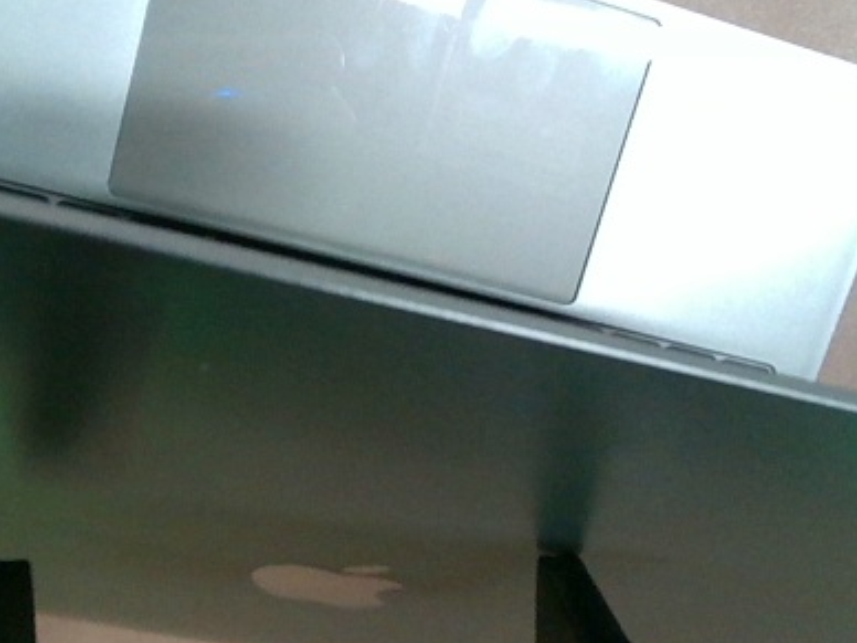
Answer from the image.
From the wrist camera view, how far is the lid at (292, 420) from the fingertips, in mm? 66
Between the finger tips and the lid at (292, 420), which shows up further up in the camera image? the lid at (292, 420)
